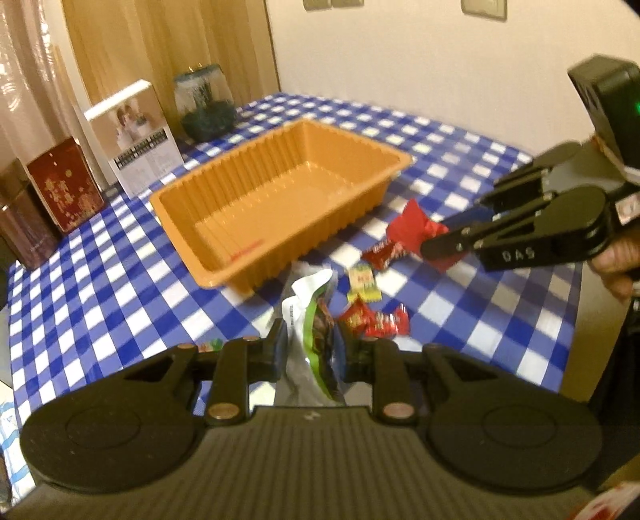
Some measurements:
What's the depth to point column 395, row 211?
Around 0.36 m.
What distance separates point column 212, row 261 from the camera?
Around 0.34 m.
For my depth test, please say which of point column 501, row 171 and point column 165, row 271 is the farther object.
Point column 501, row 171.
Which of point column 181, row 314 and point column 422, row 143 is at the greater distance from the camera?
Point column 422, row 143.
how far apart point column 165, row 271 and point column 422, row 143
Around 0.46 m.
